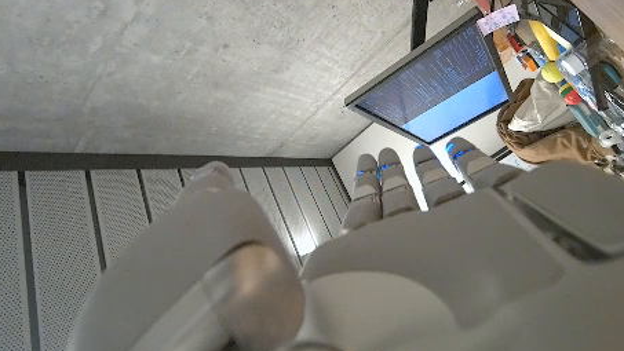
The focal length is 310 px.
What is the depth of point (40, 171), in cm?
119.1
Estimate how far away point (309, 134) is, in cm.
226.2
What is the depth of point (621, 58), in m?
0.562
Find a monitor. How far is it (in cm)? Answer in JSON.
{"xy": [441, 87], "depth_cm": 87.6}
